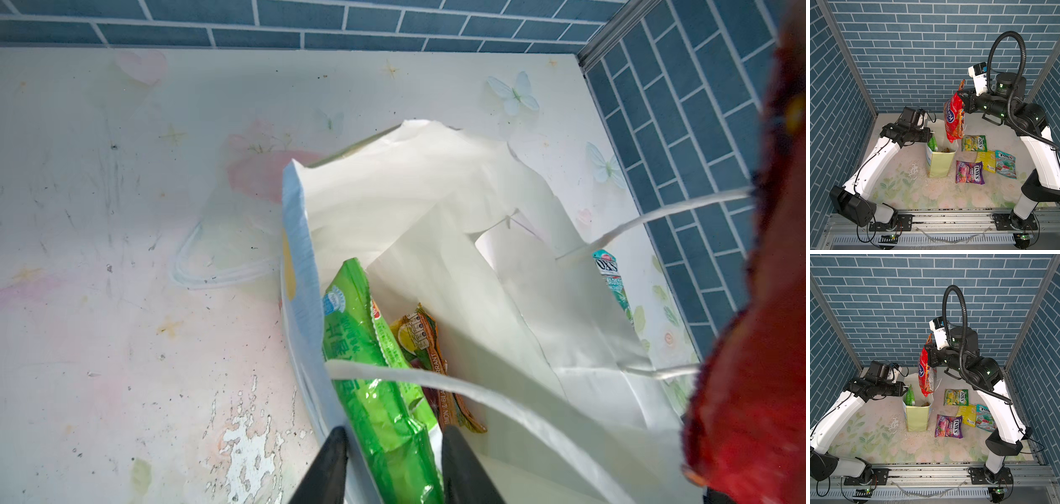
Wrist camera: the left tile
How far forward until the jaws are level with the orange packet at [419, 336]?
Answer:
That'd be 19.3 cm.
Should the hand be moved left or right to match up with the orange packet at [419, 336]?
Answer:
For the orange packet at [419, 336], it's right.
